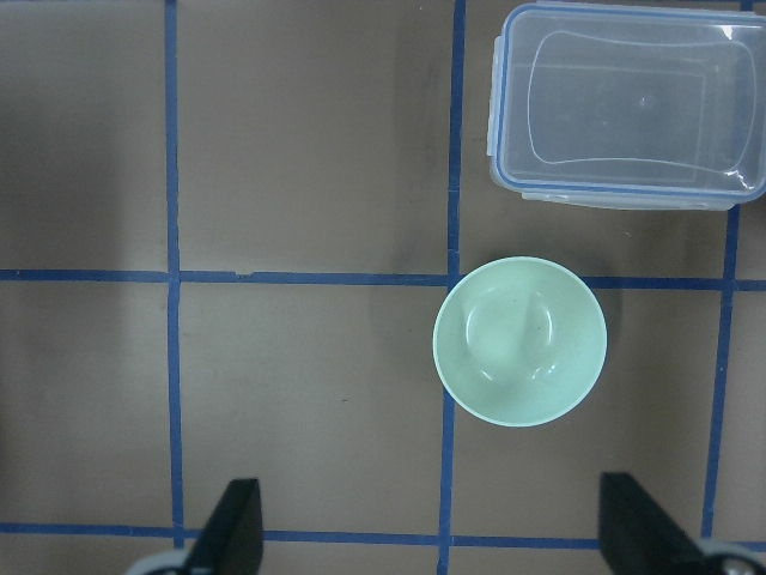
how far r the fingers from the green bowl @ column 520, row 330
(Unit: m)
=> 0.333 m
